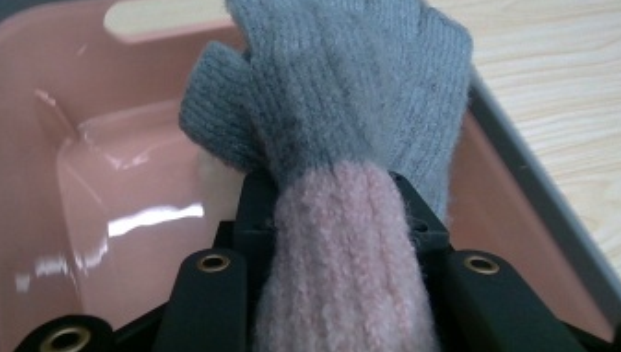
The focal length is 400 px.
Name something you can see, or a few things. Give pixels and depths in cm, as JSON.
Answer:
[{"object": "pink cuff", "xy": [339, 293], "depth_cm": 6.8}, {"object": "grey knit glove", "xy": [339, 72], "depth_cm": 10.2}]

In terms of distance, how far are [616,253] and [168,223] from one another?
274 mm

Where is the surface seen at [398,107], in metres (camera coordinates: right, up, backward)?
(0.025, 0.020, -0.117)

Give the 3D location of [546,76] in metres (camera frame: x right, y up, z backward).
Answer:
(0.182, 0.077, -0.318)

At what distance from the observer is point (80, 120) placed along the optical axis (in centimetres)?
21.1

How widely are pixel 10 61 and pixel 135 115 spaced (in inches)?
2.89

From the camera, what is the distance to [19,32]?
0.155 meters

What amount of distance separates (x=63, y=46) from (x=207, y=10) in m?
0.132

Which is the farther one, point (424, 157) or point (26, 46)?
point (26, 46)

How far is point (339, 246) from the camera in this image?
73mm

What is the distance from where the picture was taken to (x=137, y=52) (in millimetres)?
196

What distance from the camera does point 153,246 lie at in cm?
20.4

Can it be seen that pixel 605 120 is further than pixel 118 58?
Yes

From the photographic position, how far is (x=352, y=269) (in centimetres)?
7.0

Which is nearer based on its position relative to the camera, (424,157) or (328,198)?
(328,198)

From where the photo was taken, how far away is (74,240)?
0.196 m

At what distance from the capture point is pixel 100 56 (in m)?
0.187

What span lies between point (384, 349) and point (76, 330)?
0.047 metres
